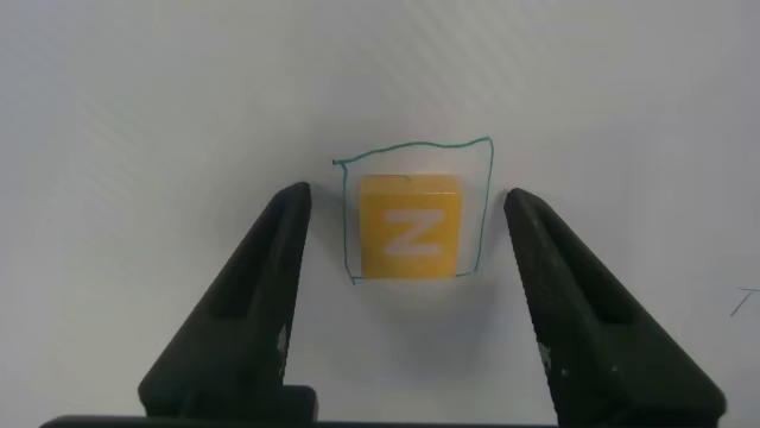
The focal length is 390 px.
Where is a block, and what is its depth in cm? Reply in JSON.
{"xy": [410, 203], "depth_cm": 11.6}
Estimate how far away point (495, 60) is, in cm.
11.1
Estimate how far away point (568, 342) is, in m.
0.09
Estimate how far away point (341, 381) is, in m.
0.17
